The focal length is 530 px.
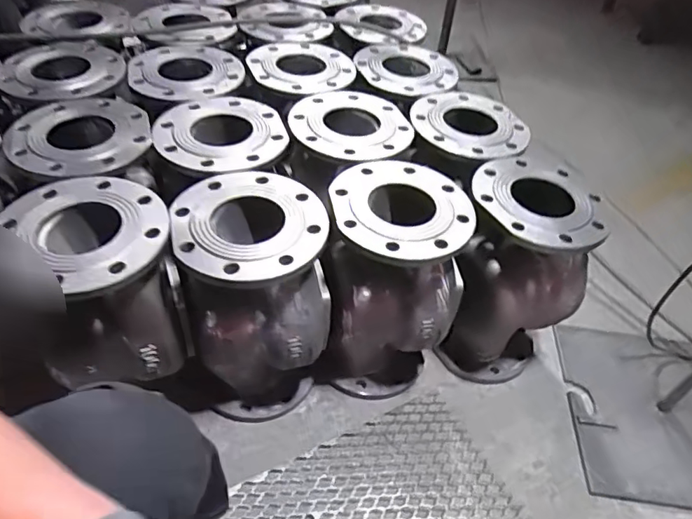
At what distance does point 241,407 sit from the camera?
0.91 m

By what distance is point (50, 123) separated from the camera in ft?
2.55

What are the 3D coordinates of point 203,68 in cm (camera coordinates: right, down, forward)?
(-27.0, -36.2, 101.2)

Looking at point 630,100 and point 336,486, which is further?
point 630,100

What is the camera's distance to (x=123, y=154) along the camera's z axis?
0.76 m

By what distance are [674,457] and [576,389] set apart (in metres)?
0.19

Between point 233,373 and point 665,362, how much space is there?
0.84 metres

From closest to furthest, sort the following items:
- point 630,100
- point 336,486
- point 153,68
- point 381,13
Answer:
point 336,486 < point 153,68 < point 381,13 < point 630,100

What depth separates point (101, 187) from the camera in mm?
733

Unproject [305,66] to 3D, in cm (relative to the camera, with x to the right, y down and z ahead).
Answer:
(-7.9, -37.3, 103.1)

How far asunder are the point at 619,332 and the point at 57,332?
1.06m

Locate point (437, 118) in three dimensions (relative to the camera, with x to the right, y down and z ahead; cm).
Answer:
(16.3, -25.0, 95.0)

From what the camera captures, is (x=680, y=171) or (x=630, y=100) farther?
(x=630, y=100)

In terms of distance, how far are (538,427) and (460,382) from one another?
0.503 feet

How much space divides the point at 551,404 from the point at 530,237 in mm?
384

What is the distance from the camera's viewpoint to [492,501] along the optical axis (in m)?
0.86

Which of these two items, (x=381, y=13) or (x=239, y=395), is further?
(x=381, y=13)

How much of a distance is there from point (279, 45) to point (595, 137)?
1338mm

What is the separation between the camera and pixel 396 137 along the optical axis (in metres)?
0.89

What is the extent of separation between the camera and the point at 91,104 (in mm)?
851

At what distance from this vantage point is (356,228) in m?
0.73

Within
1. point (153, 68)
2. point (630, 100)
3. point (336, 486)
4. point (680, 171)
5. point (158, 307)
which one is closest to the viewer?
point (158, 307)

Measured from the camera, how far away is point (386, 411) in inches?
37.10
